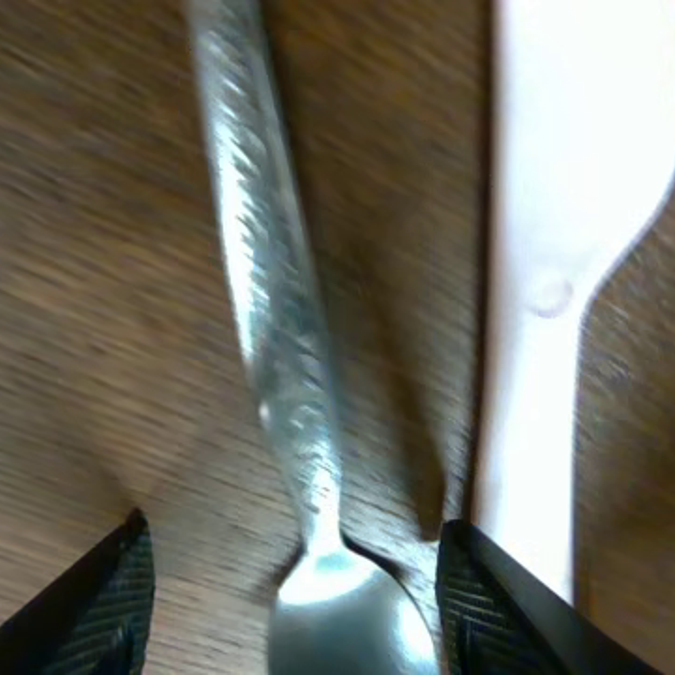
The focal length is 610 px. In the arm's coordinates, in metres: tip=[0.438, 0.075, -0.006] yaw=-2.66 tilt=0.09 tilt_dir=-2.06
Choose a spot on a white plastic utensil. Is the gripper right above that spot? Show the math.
White plastic utensil: at (591, 57)
Where the gripper would land: (294, 541)
Error right in the image ≈ 0.033 m
Error up in the image ≈ 0.071 m
Image right, in the arm's axes = (cos(yaw), sin(yaw)) = (cos(-2.66), sin(-2.66)) = (-0.886, -0.463)
Image up, in the arm's axes = (-sin(yaw), cos(yaw)) = (0.463, -0.886)
Move = error right * image right + error up * image up = 0.033 * (-0.886, -0.463) + 0.071 * (0.463, -0.886) = (0.004, -0.078) m
Goal = tip + move = (0.438, 0.075) + (0.004, -0.078) = (0.442, -0.003) m
Length of the move = sqrt(0.004^2 + (-0.078)^2) = 0.078 m
Lined up (within 0.02 m)? 0.078 >= 0.02, so no
